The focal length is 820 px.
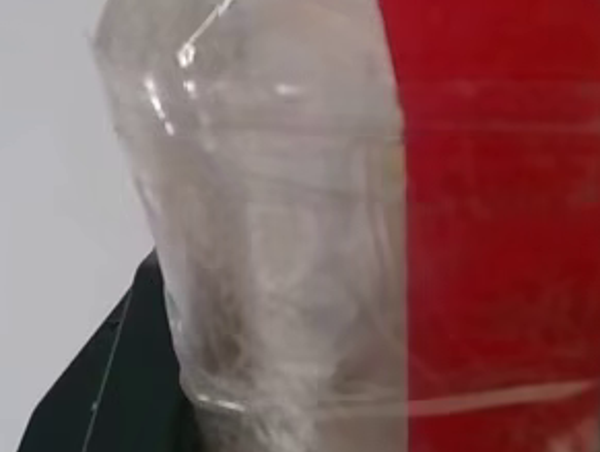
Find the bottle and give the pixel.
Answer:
[485, 250]

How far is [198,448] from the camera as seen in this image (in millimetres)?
67

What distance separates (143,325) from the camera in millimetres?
72

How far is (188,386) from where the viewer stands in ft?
0.225

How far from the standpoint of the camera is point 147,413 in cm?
6.5
